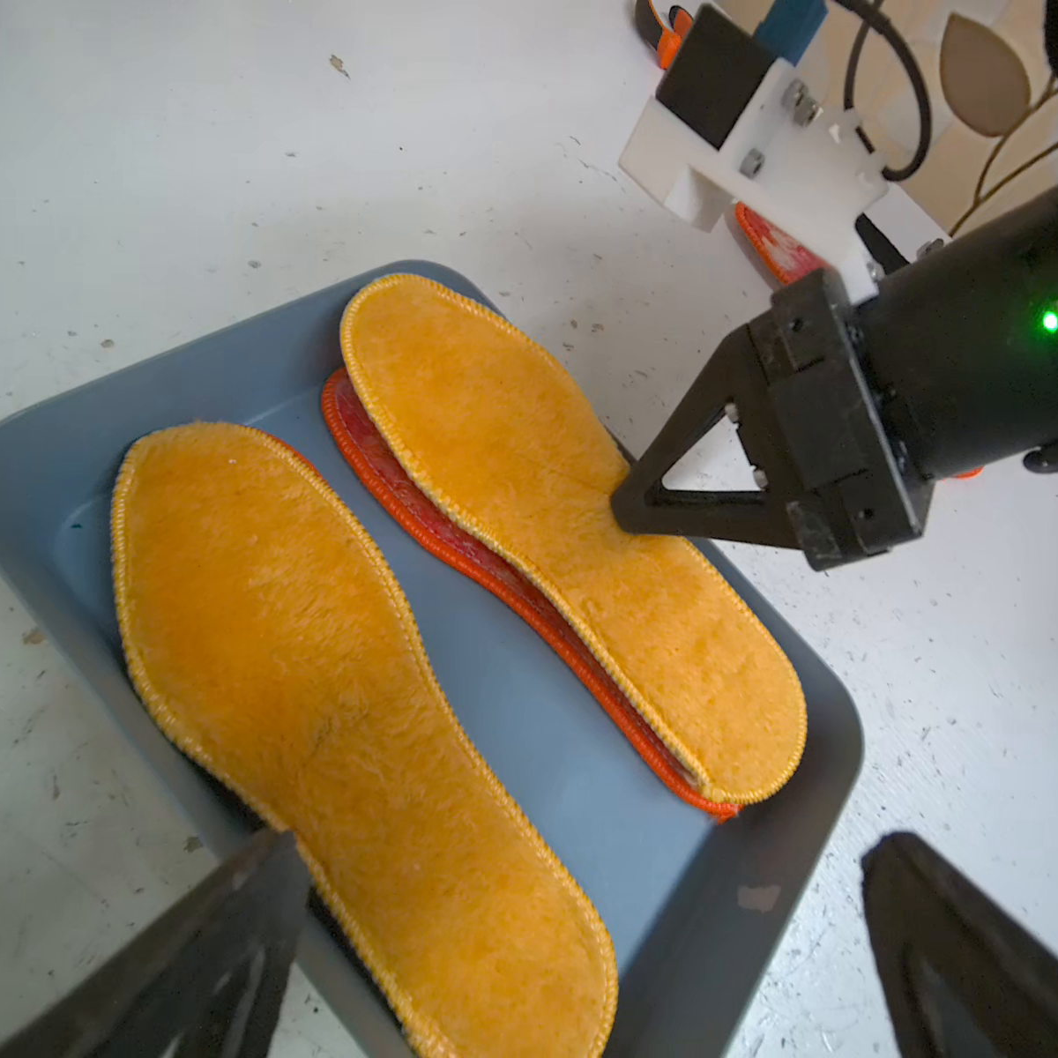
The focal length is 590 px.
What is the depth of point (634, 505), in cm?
22.6
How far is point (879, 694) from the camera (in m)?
0.289
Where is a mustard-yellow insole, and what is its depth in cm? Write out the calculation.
Location: (481, 413)
Endpoints: (363, 289), (798, 760)
Apparent size = √((798 - 363)² + (760 - 289)²) = 641 px
True size ≈ 24.0 cm
Distance = focal length × true size / apparent size = 590 × 24.0 / 641 = 22.1 cm
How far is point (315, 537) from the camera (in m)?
0.208
